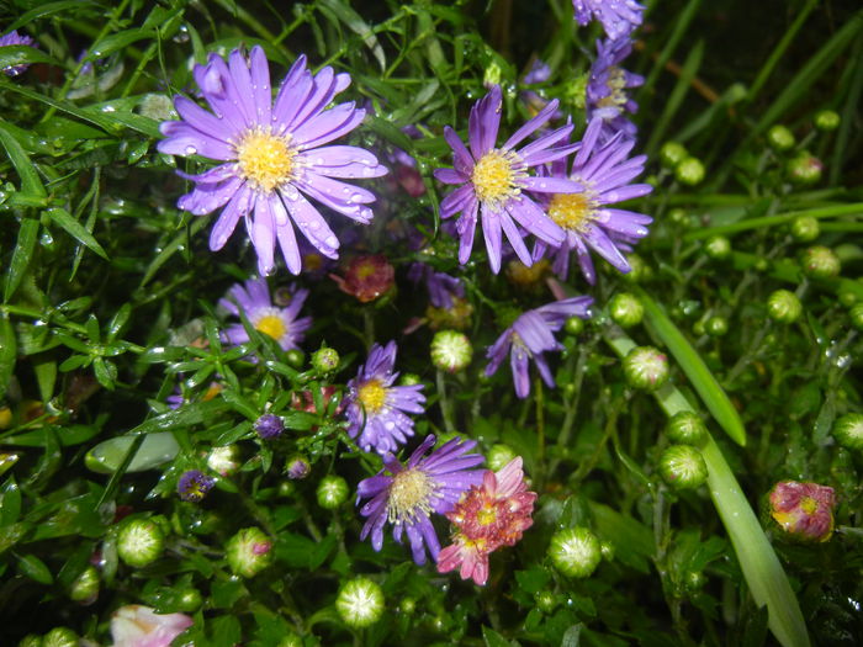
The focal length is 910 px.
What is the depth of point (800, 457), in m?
0.162
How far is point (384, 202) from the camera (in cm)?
17.4
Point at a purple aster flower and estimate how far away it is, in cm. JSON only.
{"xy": [271, 155], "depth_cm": 14.9}
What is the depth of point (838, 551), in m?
0.154
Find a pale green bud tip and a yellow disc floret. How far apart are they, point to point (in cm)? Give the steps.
Pale green bud tip: at (575, 551), depth ≈ 14.3 cm
Yellow disc floret: at (265, 159), depth ≈ 14.9 cm
Difference across the image ≈ 8.0 cm
Depth difference = 14.9 - 14.3 = 0.6 cm
Distance = sqrt(difference across the image^2 + depth difference^2) = sqrt(8.0^2 + 0.6^2) = 8.0 cm
